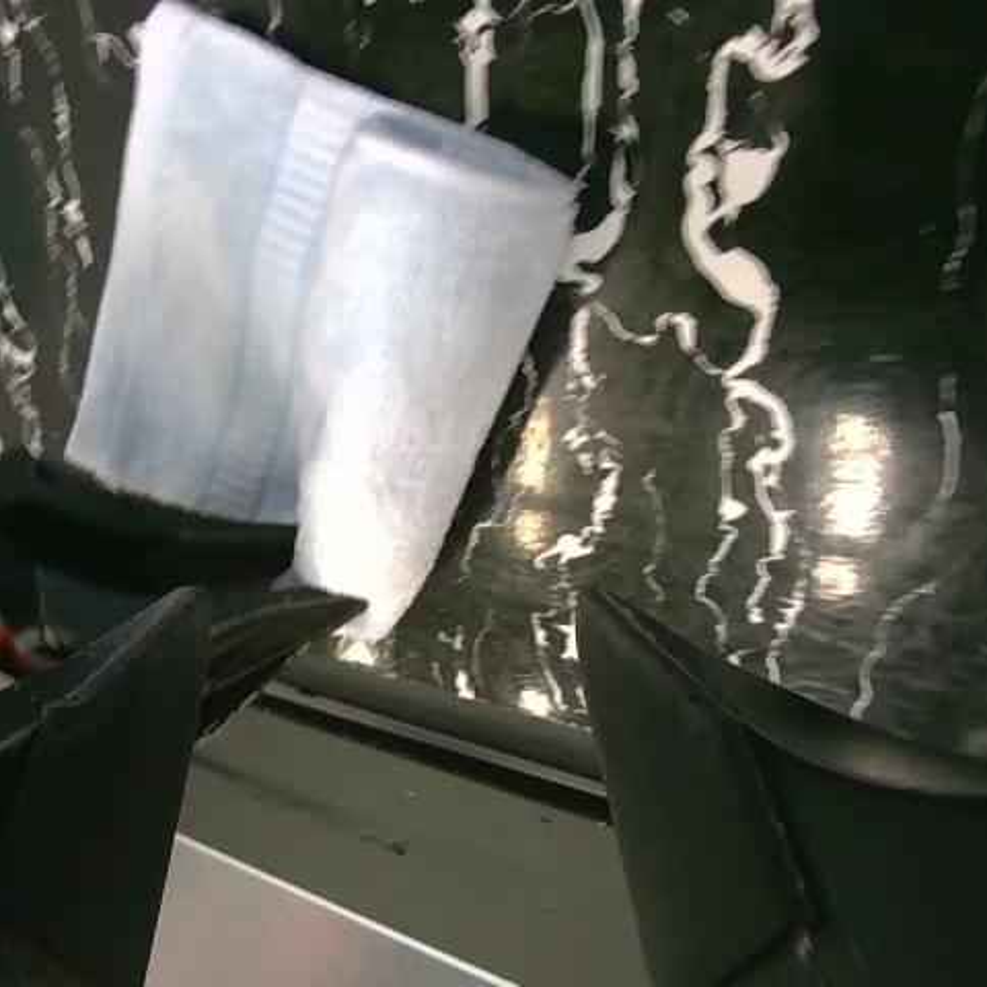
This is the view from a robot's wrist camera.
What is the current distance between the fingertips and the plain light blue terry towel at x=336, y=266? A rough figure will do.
It measures 14 cm.
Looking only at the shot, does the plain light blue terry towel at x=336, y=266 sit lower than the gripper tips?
No.
